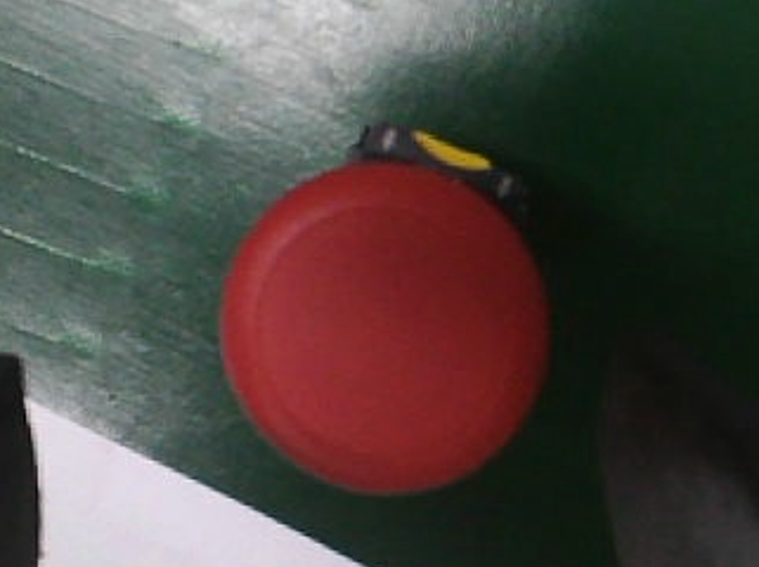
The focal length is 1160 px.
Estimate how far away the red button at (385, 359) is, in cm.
13.4
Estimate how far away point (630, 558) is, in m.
0.11
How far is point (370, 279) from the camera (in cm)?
13.6
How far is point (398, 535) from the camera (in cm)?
21.0
